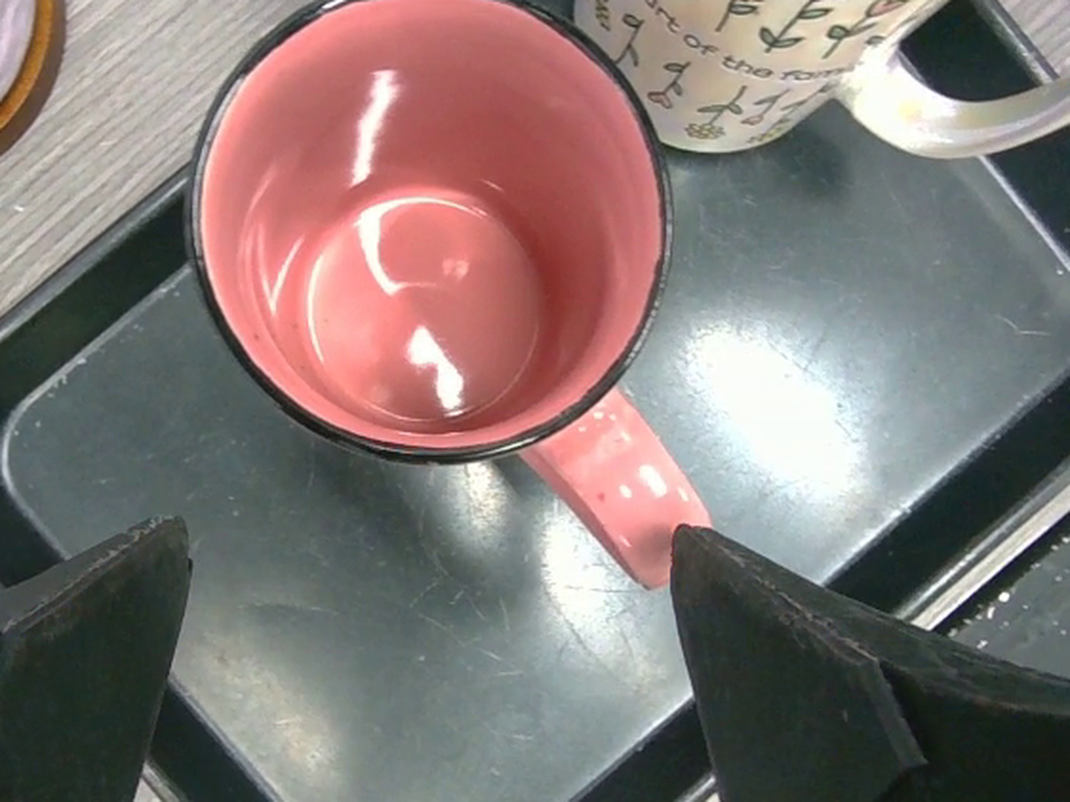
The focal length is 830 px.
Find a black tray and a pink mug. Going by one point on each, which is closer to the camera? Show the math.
Black tray: at (931, 315), depth ≈ 26.8 cm
Pink mug: at (433, 200), depth ≈ 18.6 cm
Compare the depths: 18.6 < 26.8
Closer: pink mug
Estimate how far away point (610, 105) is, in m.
0.15
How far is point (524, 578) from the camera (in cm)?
26.3
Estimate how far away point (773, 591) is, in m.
0.11
